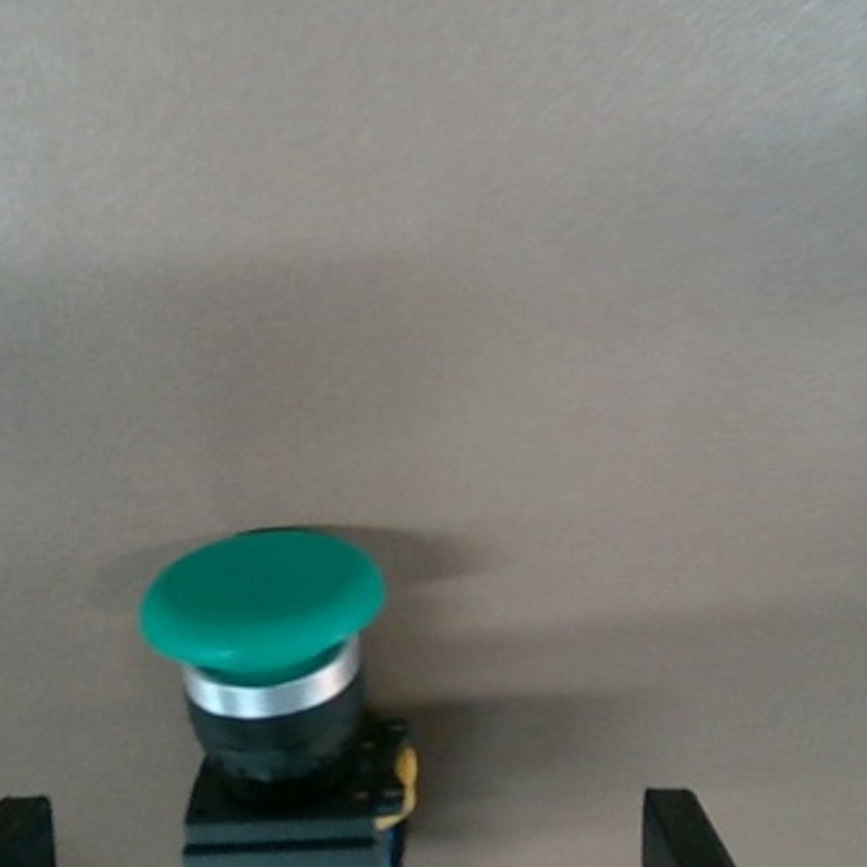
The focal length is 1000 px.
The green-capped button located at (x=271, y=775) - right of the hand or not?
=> No.
